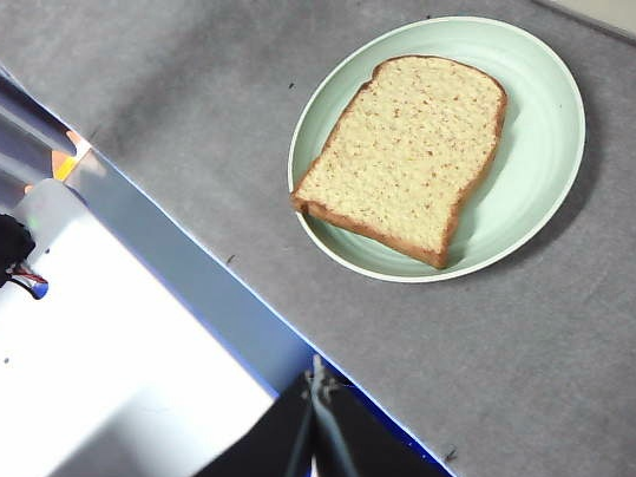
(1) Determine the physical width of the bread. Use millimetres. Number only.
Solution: 112
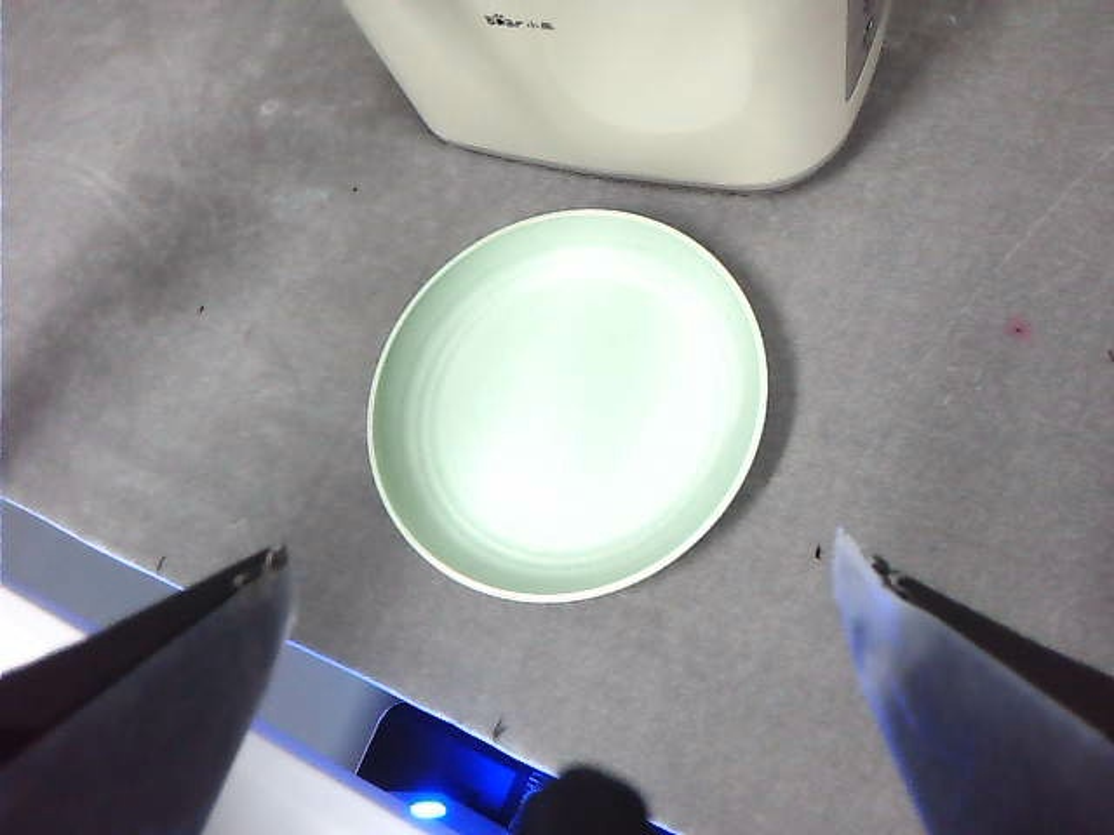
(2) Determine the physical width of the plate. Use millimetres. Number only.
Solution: 198
